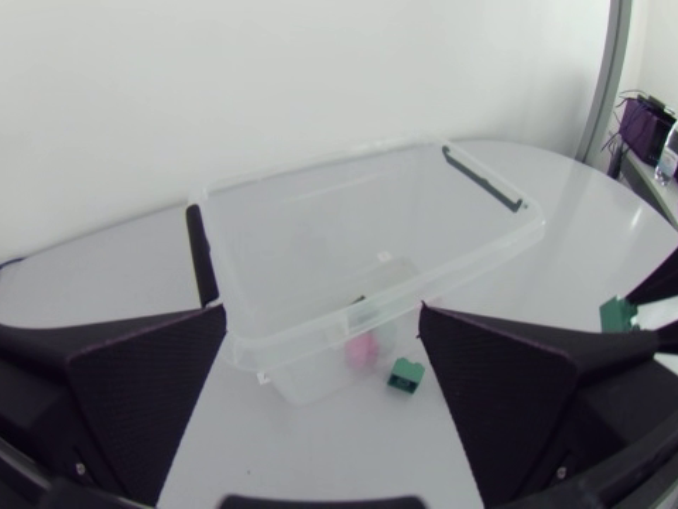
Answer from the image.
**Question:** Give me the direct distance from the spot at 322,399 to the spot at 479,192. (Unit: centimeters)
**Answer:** roughly 27.4 cm

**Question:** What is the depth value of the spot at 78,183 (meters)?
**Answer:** 0.421 m or so.

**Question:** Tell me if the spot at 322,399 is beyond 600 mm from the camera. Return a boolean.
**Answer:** False

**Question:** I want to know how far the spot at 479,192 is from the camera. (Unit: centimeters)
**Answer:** Somewhere near 32.2 cm.

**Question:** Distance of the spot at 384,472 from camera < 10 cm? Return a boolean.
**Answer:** False

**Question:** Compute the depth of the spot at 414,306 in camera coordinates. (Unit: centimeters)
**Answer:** 19.7 cm, roughly.

